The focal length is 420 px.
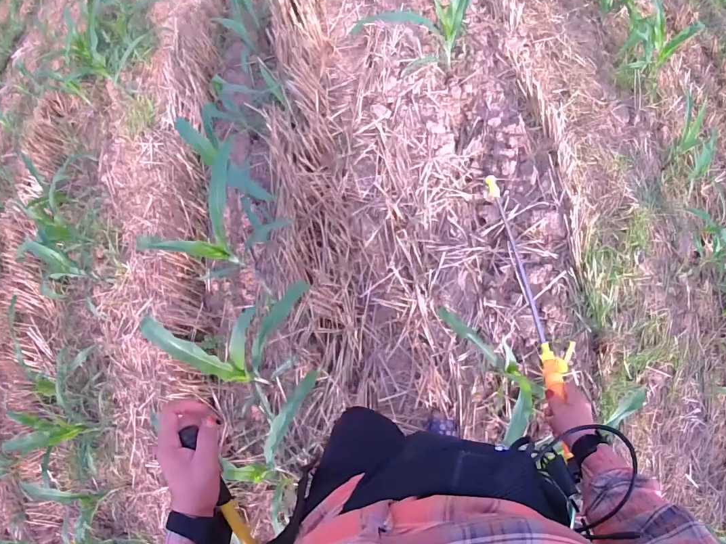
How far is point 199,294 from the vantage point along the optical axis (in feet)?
4.186

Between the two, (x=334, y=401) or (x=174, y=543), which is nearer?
(x=174, y=543)

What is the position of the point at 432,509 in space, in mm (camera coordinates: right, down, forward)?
(51, 188, 289)

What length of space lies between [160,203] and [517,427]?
1.420 m

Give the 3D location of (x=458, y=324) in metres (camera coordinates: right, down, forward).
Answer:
(0.228, 0.125, 0.981)

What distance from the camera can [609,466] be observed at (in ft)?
1.285

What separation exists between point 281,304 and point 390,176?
57.2 cm

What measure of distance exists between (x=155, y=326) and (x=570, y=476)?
877mm

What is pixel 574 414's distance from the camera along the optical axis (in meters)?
0.509

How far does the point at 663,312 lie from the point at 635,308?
107mm

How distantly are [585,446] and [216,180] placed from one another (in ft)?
3.116

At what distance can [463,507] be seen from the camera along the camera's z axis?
0.936 ft

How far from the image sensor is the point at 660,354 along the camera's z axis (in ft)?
3.426

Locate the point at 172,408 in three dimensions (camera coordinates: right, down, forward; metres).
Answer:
(-0.191, 0.128, 0.363)

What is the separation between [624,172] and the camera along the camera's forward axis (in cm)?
118.6

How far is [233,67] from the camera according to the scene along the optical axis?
1.516 m

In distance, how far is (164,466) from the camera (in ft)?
1.126

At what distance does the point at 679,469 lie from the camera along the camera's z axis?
93.9 centimetres

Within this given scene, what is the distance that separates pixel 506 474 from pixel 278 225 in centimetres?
105.6
